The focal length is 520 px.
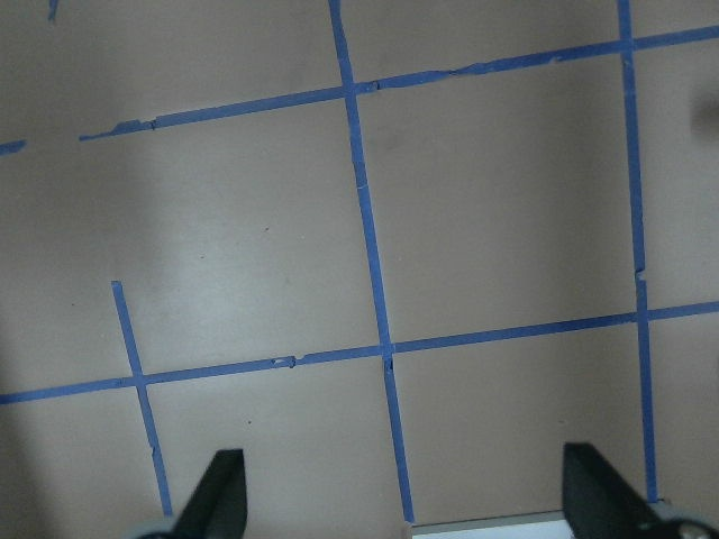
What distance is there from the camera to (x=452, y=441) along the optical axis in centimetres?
51.0

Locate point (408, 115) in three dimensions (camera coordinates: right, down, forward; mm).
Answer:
(41, -135, 456)

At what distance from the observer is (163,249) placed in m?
0.490

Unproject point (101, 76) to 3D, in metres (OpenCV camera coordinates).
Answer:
(-0.231, -0.172, 0.463)

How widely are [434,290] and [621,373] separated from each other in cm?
19.3

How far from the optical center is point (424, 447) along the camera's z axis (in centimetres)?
51.3

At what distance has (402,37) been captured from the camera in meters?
0.445

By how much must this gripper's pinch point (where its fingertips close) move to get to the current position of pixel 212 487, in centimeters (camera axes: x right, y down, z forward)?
(-4.7, -0.6, -3.7)

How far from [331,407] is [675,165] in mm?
381

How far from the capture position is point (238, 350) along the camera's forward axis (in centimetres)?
50.4

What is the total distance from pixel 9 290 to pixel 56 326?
0.185ft

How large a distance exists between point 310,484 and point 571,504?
42.9 cm

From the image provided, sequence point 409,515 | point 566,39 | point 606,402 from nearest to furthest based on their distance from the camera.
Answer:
1. point 566,39
2. point 606,402
3. point 409,515

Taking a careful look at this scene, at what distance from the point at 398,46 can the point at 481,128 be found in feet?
0.328

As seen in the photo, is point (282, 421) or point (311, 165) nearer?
point (311, 165)

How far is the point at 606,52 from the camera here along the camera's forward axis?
0.439 meters

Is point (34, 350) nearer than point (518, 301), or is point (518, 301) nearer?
point (518, 301)

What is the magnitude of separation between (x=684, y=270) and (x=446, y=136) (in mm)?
247

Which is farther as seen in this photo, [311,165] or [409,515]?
[409,515]

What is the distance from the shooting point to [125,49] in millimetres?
458

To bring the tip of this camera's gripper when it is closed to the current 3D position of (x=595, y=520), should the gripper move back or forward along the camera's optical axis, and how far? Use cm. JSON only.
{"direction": "back", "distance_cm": 3.6}

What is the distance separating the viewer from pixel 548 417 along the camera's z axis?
1.642ft

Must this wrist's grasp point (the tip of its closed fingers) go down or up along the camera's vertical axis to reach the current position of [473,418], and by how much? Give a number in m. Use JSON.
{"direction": "down", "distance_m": 0.086}

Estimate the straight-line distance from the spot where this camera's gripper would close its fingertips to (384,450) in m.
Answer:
0.376

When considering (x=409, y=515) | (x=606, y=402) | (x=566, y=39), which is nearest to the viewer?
(x=566, y=39)

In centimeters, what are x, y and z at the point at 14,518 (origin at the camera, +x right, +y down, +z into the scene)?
(-37.0, 26.5, 55.1)

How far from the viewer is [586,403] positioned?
1.628 ft
